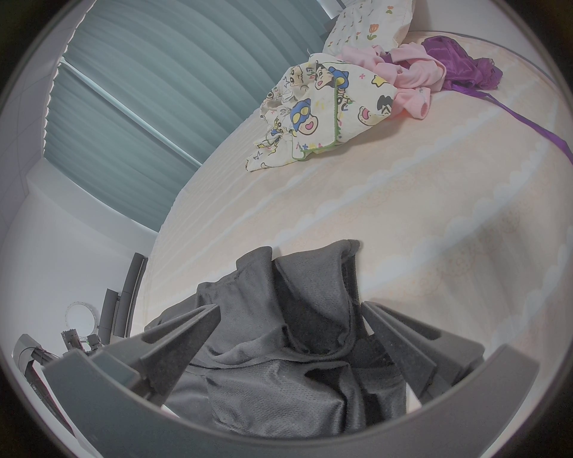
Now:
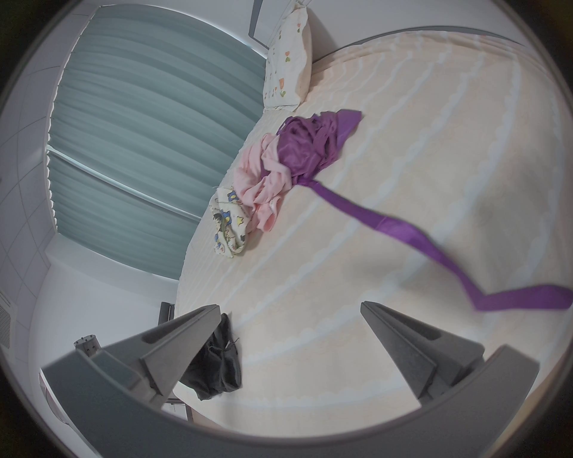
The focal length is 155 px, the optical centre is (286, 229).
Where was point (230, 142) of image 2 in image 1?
[262, 88]
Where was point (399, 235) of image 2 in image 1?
out of view
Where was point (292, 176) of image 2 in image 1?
[446, 79]
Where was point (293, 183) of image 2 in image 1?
[444, 87]
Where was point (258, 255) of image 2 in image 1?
[406, 145]
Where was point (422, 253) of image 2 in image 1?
out of view
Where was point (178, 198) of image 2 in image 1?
[184, 137]
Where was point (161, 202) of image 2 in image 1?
[163, 136]
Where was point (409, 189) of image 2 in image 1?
out of view
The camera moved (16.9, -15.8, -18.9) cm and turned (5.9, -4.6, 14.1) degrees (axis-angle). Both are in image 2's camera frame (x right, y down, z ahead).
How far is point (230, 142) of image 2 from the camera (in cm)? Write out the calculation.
Same point in image 1: (262, 88)
Lens distortion: too large to triangulate
Depth ~ 132.9 cm
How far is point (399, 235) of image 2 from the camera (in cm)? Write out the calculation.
Same point in image 1: out of view, so can't triangulate
Depth ~ 12.3 cm
